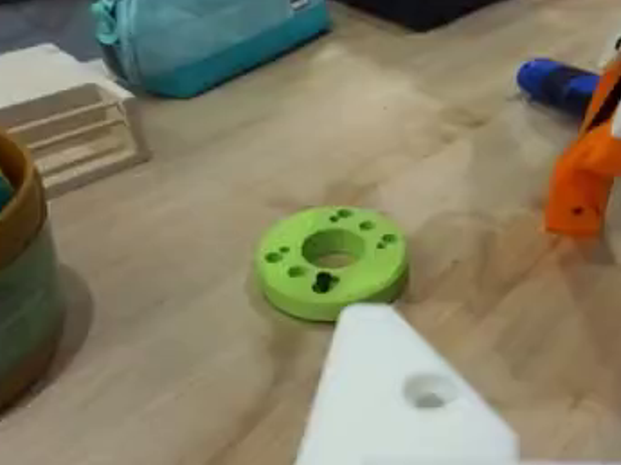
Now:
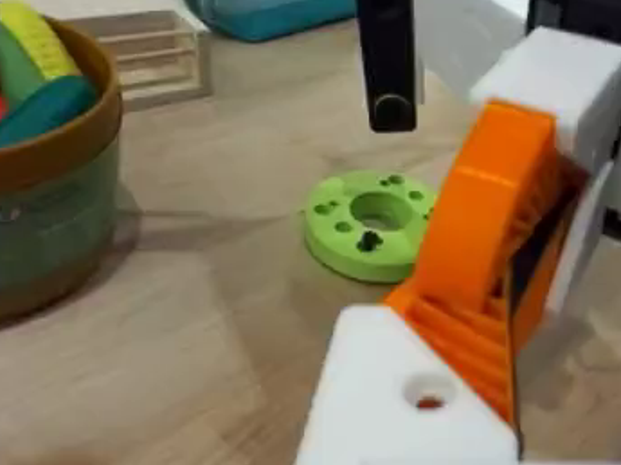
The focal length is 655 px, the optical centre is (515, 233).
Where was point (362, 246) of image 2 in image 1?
[318, 287]
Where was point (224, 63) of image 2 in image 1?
[158, 125]
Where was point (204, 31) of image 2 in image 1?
[129, 98]
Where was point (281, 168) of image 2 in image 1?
[230, 221]
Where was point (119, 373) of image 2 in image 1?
[88, 462]
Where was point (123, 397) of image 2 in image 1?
out of view
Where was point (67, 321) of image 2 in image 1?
[29, 419]
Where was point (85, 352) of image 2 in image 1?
[51, 447]
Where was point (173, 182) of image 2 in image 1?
[122, 256]
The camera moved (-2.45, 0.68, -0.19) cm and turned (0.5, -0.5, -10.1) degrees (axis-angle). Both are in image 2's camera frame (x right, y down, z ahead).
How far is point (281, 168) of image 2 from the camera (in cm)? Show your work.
Match in image 1: (230, 221)
Lens distortion: small
Without the rotation = (230, 221) rotated by (-0.5, 0.5, 10.1) degrees = (243, 178)
Parallax in x = 243 − 281 = -38 px
Pixels from centre = 243 − 515 = -272 px
Depth = (focal length × move right − pixels from centre × move ahead) / parallax = (655 × (-2.45) − (-272) × (-0.19)) / (-38) = (-1604.75 − 51.68) / (-38) = -1656.43 / (-38) = 43.6 cm
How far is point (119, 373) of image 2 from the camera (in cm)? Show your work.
Match in image 1: (88, 462)
Lens distortion: small
Without the rotation = (88, 462) rotated by (-0.5, 0.5, 10.1) degrees = (61, 389)
Parallax in x = 61 − 119 = -58 px
Pixels from centre = 61 − 515 = -454 px
Depth = (focal length × move right − pixels from centre × move ahead) / parallax = (655 × (-2.45) − (-454) × (-0.19)) / (-58) = (-1604.75 − 86.26) / (-58) = -1691.01 / (-58) = 29.2 cm
